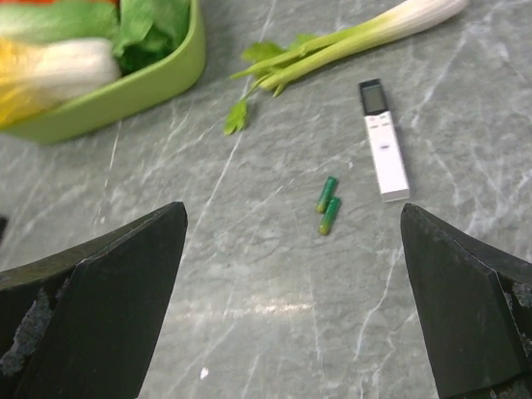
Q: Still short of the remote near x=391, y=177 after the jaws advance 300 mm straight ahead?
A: No.
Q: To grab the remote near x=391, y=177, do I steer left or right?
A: Right.
